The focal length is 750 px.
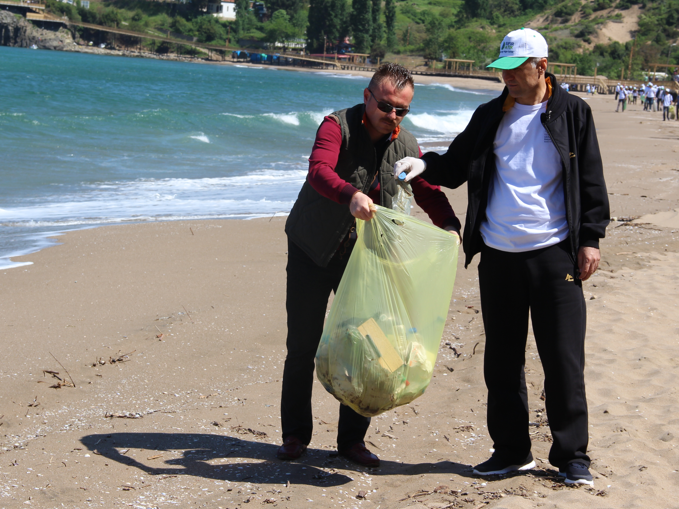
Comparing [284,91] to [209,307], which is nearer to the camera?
[209,307]

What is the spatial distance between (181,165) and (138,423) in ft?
38.2

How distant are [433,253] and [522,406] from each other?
72cm

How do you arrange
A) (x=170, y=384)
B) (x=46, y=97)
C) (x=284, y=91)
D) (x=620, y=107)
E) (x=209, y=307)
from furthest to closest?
(x=284, y=91) > (x=620, y=107) > (x=46, y=97) > (x=209, y=307) > (x=170, y=384)

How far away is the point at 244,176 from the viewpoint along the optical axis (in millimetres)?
13337

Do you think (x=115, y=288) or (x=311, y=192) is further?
(x=115, y=288)

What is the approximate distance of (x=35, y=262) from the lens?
6.36m

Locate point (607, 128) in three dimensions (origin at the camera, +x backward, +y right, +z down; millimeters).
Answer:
(-25380, 9158, -4306)

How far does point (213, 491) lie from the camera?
9.22ft

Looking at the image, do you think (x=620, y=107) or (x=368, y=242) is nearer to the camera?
(x=368, y=242)

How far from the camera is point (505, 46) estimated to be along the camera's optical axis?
2.71 m

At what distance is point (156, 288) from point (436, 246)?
3313 mm

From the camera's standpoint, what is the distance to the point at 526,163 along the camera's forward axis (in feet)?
8.98

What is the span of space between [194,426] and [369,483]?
3.12ft

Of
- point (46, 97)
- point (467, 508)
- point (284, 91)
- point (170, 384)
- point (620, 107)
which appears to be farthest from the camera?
point (284, 91)

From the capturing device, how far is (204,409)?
12.0 ft

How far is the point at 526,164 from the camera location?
2.74m

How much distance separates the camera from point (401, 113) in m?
2.78

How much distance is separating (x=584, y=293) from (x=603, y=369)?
152 centimetres

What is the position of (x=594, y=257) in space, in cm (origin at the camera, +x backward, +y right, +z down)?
(-271, 93, 1)

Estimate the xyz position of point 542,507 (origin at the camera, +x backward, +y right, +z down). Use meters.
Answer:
(-2.61, 0.71, 0.88)

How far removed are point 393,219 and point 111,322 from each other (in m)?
2.68

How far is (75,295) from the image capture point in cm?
540
